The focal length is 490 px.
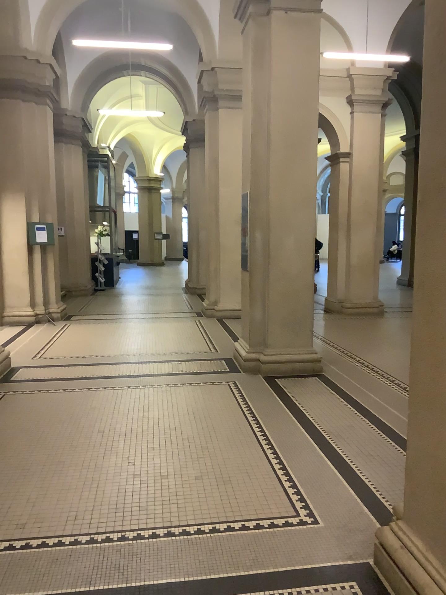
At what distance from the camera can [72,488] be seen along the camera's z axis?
3.03 metres

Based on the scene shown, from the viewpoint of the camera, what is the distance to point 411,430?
2.17 meters

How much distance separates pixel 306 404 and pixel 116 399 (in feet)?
5.84

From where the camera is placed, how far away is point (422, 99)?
6.59 feet

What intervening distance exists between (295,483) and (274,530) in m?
0.52

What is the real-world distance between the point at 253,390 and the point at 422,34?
3.62 m

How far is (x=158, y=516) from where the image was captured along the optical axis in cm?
274

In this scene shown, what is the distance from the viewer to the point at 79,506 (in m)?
2.83

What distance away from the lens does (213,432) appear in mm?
3916

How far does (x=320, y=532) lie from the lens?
2.59 meters

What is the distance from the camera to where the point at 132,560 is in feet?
7.78

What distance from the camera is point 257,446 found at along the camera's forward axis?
3.65m

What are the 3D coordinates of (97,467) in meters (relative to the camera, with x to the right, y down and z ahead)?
(-0.83, 1.18, 3.30)

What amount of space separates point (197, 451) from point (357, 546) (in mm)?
1392

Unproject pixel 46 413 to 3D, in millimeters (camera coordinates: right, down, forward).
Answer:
(-1522, 1063, 4281)

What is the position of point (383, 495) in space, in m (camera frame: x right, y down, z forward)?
(0.97, 1.23, 2.98)
